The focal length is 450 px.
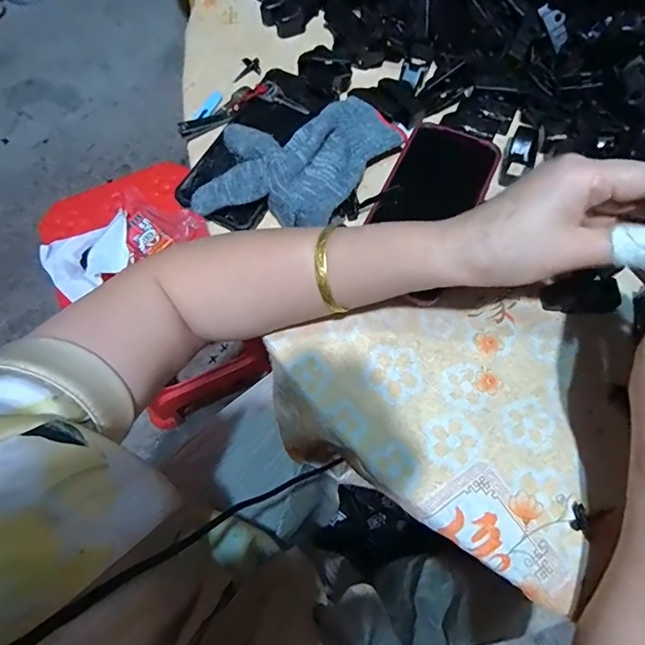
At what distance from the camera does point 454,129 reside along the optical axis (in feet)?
1.272

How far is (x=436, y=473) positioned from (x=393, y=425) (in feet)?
0.138

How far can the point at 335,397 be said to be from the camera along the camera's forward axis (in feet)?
1.057

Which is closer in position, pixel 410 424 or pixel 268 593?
pixel 410 424

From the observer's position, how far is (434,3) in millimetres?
408

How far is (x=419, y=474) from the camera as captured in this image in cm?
30.3

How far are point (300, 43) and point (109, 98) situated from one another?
4.727 feet

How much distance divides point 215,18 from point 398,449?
0.467 meters

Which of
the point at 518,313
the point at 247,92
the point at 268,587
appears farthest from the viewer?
the point at 247,92

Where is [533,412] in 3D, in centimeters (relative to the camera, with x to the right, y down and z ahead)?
(14.7, 6.3, 31.4)

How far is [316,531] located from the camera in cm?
83.4

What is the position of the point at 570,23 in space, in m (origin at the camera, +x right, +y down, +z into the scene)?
(0.218, -0.263, 0.395)

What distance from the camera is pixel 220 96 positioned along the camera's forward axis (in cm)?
42.6

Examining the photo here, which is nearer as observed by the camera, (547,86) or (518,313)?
(518,313)

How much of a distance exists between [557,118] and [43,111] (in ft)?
5.706

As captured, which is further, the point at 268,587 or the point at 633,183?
the point at 268,587

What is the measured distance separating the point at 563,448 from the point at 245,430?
1.200ft

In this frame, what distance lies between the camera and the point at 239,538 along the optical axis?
16.30 inches

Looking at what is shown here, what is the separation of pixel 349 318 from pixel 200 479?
31.1 cm

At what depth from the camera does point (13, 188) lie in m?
1.450

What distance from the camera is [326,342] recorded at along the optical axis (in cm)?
33.6

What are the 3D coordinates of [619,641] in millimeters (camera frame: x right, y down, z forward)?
(158, 170, 239)

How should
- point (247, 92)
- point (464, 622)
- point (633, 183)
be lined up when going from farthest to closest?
point (464, 622) > point (247, 92) > point (633, 183)
